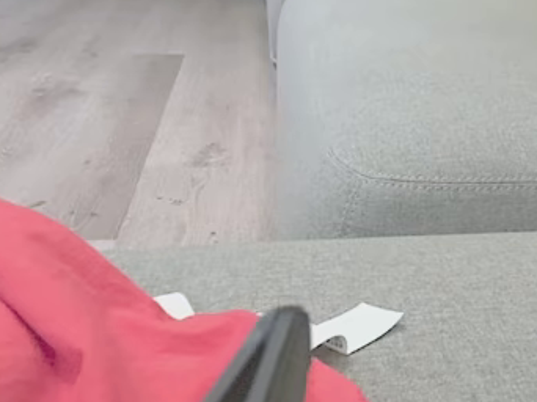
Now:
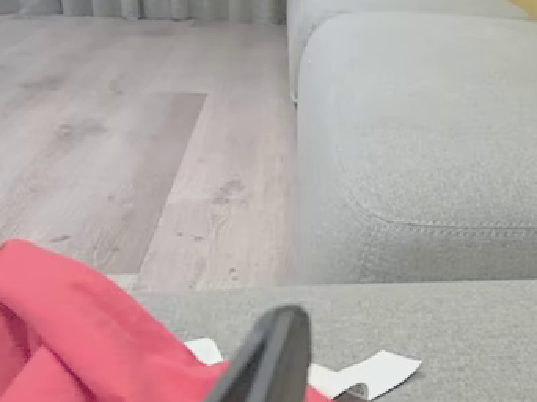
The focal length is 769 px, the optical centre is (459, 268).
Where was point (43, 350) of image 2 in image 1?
out of view
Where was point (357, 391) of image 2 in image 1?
[335, 344]
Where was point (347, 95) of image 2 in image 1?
[326, 50]
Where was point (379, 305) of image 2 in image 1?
[359, 259]
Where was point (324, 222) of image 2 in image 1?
[303, 179]
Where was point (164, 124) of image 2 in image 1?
[140, 87]
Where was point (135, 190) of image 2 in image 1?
[112, 154]
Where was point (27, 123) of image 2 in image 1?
out of view
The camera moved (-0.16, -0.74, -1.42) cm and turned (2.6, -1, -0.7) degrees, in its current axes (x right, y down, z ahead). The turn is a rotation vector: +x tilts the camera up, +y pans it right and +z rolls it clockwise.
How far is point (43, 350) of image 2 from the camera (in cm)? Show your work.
In image 1: out of view, so can't triangulate
Estimated depth ≈ 24.8 cm
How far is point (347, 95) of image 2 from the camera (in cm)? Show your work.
In image 1: (326, 50)
Lens distortion: small
Corrected for the turn = (326, 50) rotated by (-2.6, 1, 0.7) degrees = (344, 86)
Shift in y = 86 - 95 = -9 px, too small to triangulate
Estimated depth ≈ 93.2 cm
